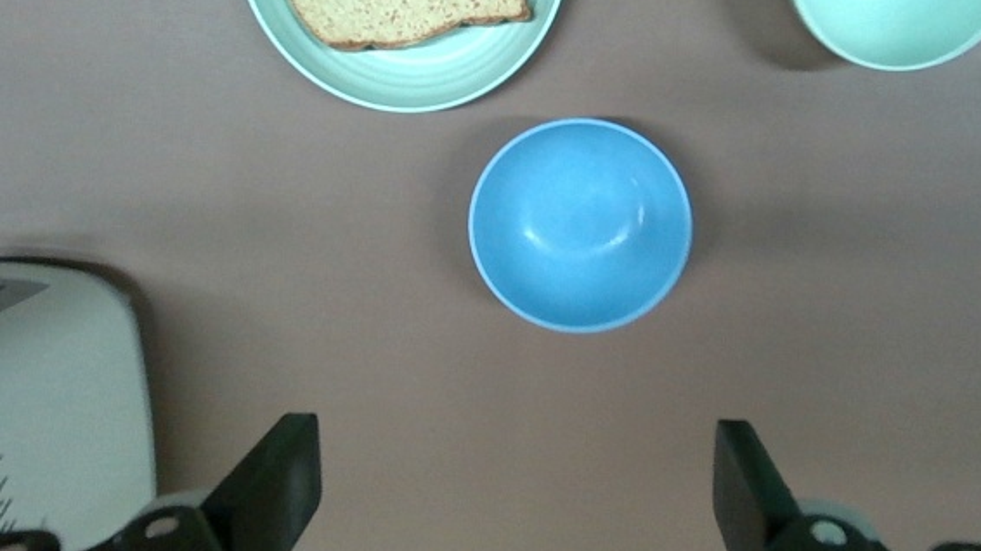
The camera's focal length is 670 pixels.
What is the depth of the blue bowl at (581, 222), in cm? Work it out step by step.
Actual size ~ 13.7 cm
Edges: (468, 225), (692, 225)
Size in the image = 692 - 468 = 224 px
Depth = focal length * actual size / size in the image = 670 * 13.7 / 224 = 41.0 cm
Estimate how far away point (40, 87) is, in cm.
43.8
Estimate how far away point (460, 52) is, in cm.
43.0
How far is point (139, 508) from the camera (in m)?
0.471
